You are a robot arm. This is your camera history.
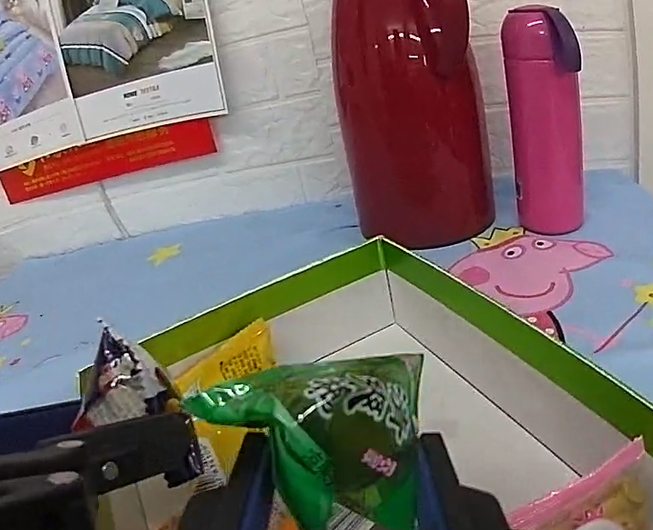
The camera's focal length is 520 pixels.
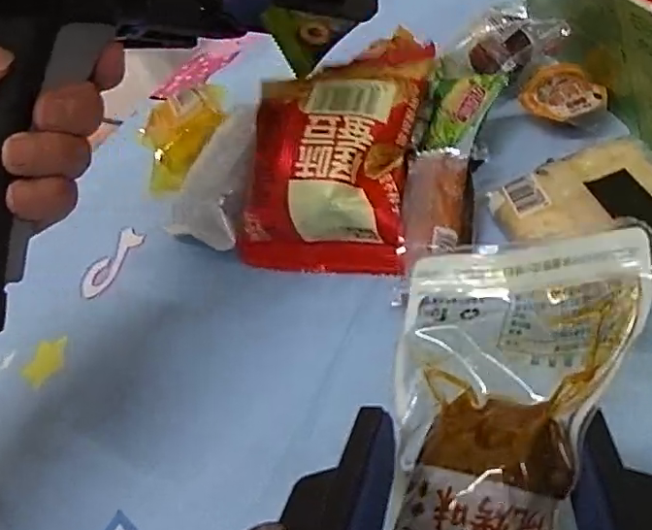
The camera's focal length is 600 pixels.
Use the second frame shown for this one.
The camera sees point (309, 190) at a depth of 0.231 metres.
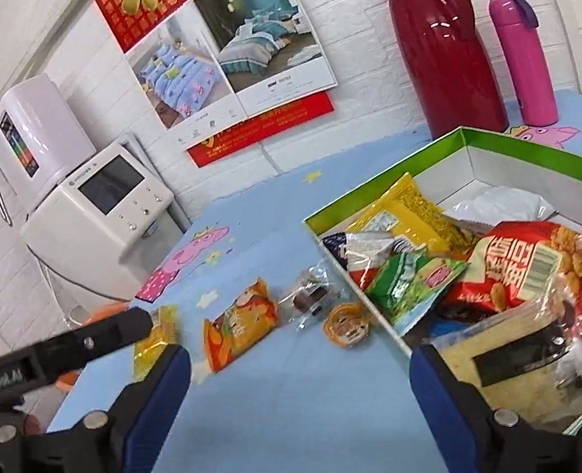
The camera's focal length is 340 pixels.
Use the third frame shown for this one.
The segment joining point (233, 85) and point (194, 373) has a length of 0.531 metres.
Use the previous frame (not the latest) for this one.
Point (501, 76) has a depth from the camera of 0.237 metres.
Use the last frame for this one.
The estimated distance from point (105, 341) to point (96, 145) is 0.889 metres.
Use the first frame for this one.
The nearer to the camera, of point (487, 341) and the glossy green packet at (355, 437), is the glossy green packet at (355, 437).
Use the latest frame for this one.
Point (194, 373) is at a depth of 0.331 metres.
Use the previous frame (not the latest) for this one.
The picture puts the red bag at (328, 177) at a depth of 0.226 metres.
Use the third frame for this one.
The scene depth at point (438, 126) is 0.473 metres.
